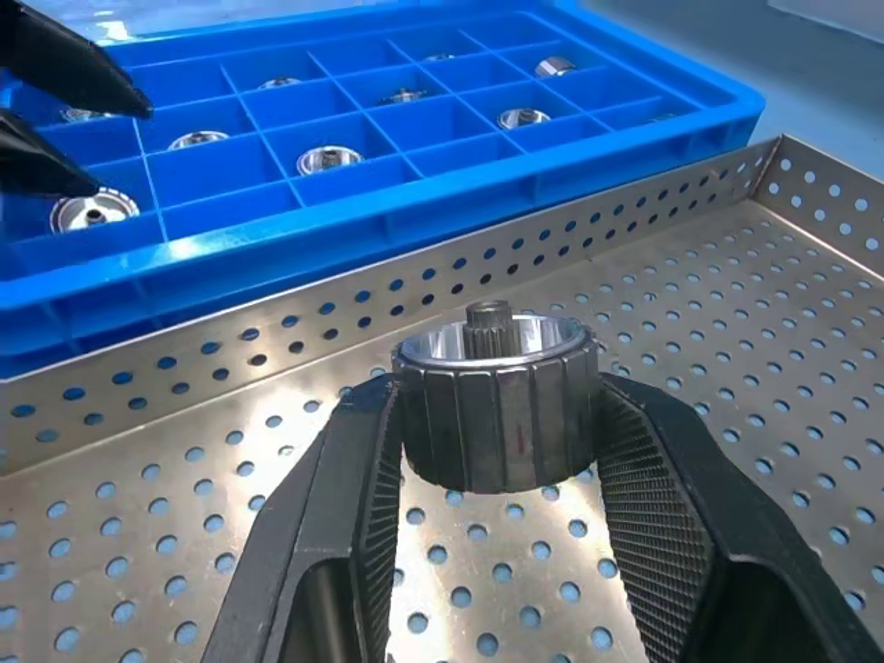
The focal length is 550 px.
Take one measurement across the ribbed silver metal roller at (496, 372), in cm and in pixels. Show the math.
Actual size ~ 3.1 cm
Opposite edges: (487, 303), (514, 492)
Size in the image = sqrt((514 - 487)**2 + (492 - 303)**2) = 191 px
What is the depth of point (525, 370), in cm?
8.0
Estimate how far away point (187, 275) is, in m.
0.207
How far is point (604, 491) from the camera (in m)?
0.089
